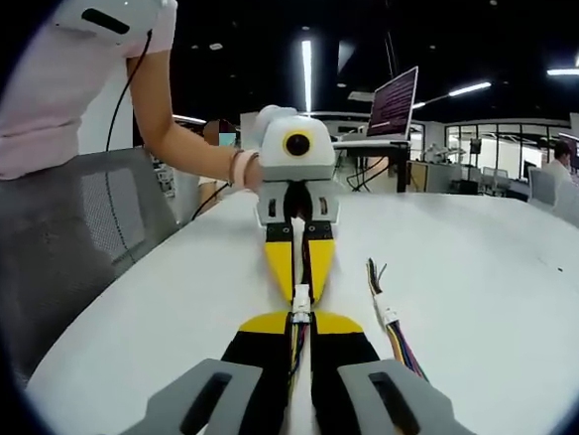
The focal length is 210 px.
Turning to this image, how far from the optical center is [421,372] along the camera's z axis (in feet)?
0.252

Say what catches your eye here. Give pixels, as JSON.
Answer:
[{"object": "spare multicoloured cable", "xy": [390, 327]}]

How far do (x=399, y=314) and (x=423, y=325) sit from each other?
0.075ft

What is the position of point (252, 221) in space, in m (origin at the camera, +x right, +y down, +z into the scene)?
(-0.064, 0.008, 0.358)

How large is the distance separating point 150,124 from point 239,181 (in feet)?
0.718

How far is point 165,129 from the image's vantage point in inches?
12.32

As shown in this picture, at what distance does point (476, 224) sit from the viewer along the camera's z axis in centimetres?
28.5

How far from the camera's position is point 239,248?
25.9cm

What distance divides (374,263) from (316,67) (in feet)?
13.620

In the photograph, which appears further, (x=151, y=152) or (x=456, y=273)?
(x=151, y=152)

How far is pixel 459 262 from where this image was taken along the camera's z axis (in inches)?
7.16

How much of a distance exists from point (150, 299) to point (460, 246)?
377 mm

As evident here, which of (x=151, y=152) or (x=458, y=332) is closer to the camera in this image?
(x=458, y=332)

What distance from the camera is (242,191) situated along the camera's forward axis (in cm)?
66.4

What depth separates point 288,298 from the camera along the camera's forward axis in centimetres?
13.9

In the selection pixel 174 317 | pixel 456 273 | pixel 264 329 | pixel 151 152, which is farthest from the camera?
pixel 151 152

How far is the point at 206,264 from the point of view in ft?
0.724

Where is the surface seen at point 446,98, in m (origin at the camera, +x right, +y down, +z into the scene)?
(3.836, -2.975, 3.443)
